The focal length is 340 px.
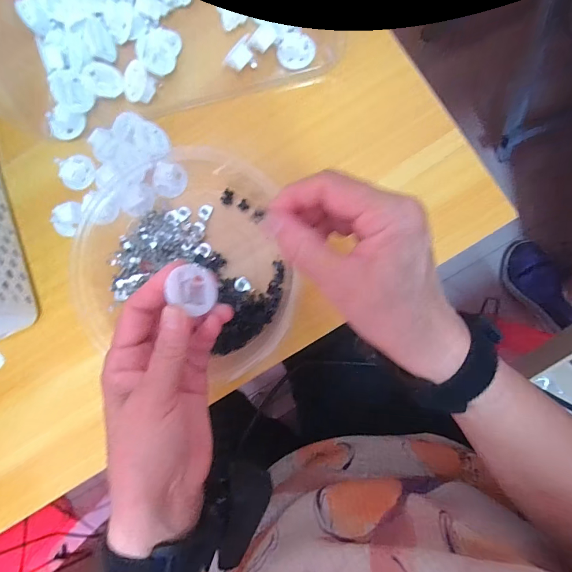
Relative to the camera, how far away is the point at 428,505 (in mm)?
246

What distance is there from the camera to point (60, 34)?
313mm

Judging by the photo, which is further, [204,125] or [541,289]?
[541,289]

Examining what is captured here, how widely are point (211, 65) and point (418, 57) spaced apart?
2.351 ft

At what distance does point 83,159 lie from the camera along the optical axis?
32.5cm

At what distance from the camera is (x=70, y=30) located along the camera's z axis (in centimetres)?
31.2

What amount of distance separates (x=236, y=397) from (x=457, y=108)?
0.833 metres

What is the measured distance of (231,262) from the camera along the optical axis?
1.027 feet

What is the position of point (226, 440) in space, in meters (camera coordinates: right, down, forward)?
(-0.072, 0.185, 0.409)

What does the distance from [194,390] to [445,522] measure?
0.648 feet

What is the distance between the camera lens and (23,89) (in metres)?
0.332

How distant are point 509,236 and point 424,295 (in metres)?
0.750

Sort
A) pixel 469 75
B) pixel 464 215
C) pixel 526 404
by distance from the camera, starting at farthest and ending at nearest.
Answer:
pixel 469 75, pixel 464 215, pixel 526 404

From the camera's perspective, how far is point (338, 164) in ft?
1.006

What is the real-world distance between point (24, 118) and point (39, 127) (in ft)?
0.054

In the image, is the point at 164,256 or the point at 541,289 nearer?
the point at 164,256

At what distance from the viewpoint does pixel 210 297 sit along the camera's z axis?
8.87 inches

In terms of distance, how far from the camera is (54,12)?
309 millimetres

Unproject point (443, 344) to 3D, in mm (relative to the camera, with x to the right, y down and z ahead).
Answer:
(85, 32, 185)

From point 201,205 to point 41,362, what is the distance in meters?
0.216

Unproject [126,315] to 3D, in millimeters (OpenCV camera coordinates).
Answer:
(-102, 19, 218)

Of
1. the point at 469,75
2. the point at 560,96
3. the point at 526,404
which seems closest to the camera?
the point at 526,404

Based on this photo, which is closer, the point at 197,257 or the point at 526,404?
the point at 526,404
